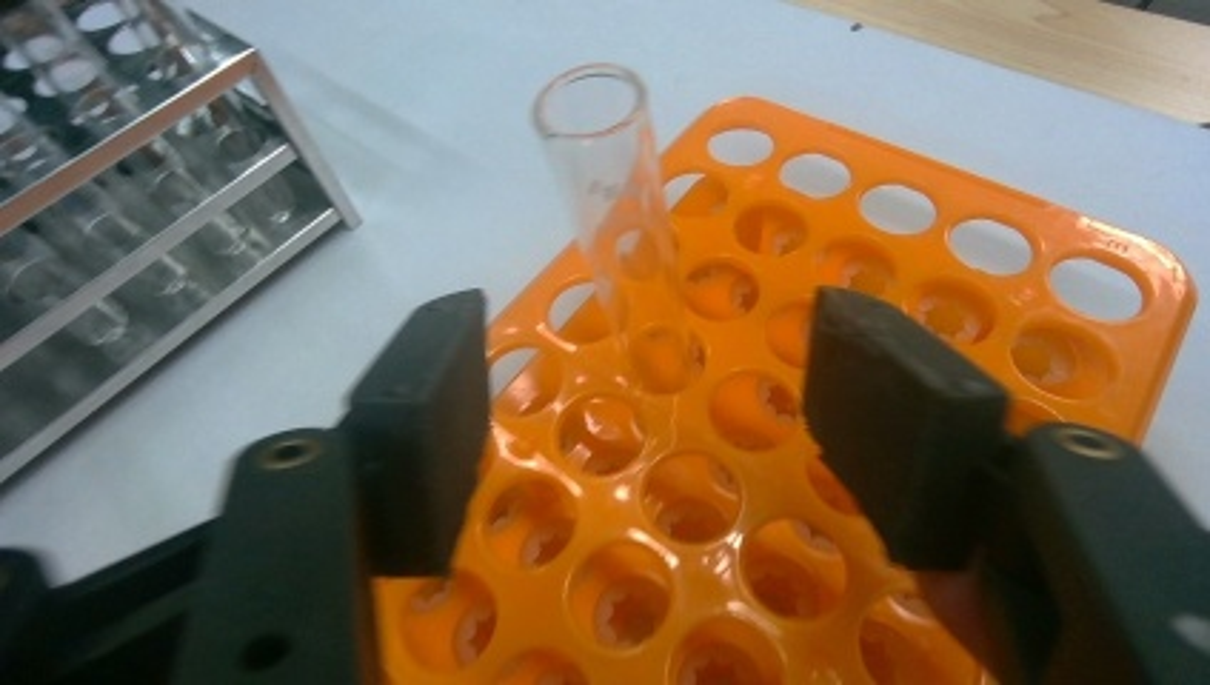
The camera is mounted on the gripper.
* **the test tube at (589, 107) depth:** 0.08 m.
